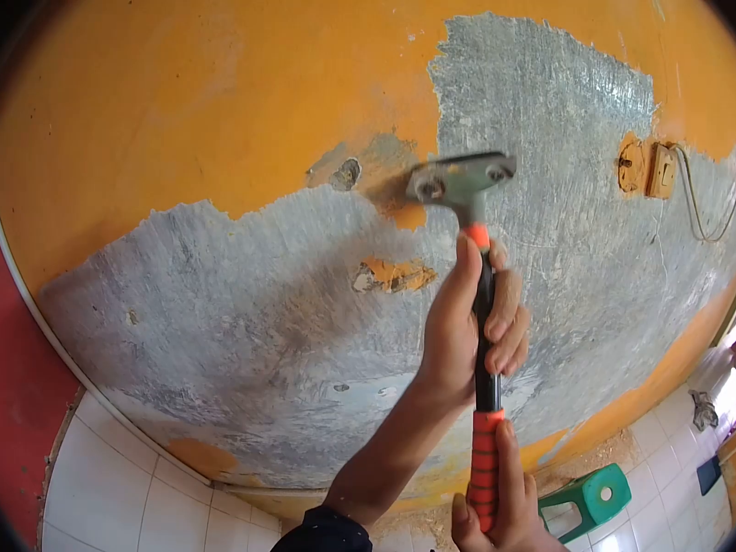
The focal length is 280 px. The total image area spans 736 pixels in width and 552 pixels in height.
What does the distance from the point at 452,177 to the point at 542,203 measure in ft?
0.402

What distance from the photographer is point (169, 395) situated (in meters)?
0.383

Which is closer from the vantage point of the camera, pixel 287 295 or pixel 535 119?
pixel 535 119

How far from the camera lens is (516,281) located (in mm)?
182

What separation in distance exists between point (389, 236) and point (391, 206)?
31mm

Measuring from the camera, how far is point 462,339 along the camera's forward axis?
6.85 inches

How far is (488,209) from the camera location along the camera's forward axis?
0.830 feet

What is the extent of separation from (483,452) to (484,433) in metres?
0.017

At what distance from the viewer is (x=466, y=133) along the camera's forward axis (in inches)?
8.33

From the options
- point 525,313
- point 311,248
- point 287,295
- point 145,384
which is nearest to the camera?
point 525,313

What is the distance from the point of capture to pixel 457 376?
17.7 cm

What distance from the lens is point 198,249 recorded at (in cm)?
24.9

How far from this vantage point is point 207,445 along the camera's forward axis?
0.501 m

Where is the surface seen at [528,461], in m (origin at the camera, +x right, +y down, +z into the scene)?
(0.646, 0.741, 0.821)

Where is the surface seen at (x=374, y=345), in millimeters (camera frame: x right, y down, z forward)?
(7, 84, 338)

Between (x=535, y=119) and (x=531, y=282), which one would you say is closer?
(x=535, y=119)

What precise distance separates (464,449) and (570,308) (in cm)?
48.2

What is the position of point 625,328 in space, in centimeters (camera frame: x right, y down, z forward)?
(54.8, 10.6, 40.7)

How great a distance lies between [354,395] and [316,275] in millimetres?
218

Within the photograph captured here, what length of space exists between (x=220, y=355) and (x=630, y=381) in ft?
3.750

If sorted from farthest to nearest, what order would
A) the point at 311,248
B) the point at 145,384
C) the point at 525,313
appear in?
1. the point at 145,384
2. the point at 311,248
3. the point at 525,313

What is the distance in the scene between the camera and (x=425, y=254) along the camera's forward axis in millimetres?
275

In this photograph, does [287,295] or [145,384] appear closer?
[287,295]
